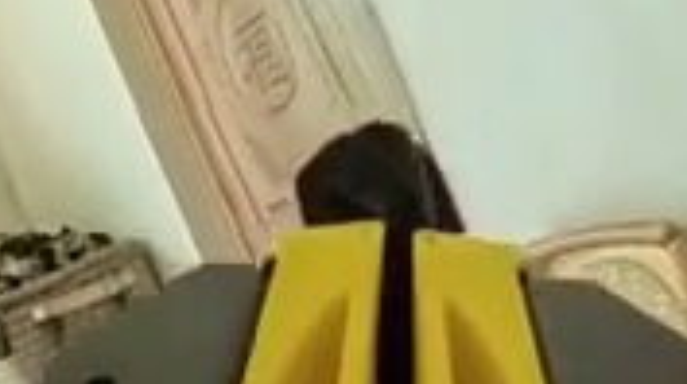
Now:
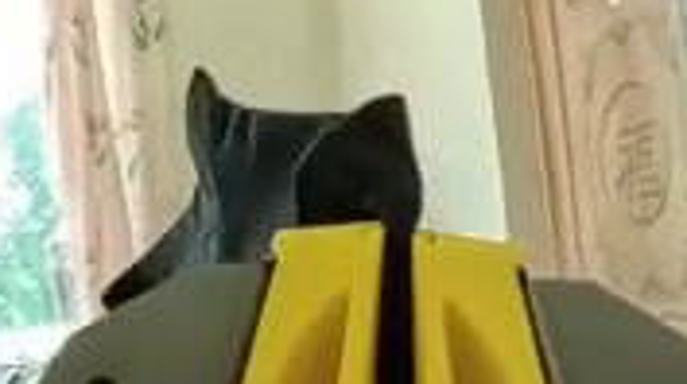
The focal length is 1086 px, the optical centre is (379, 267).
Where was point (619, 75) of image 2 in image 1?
out of view
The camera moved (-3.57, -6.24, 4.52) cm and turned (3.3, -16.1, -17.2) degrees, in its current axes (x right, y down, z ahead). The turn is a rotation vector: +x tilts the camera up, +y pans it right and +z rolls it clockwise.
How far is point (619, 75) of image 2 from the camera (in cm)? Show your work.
Match in image 1: out of view, so can't triangulate
Estimated depth ≈ 216.0 cm
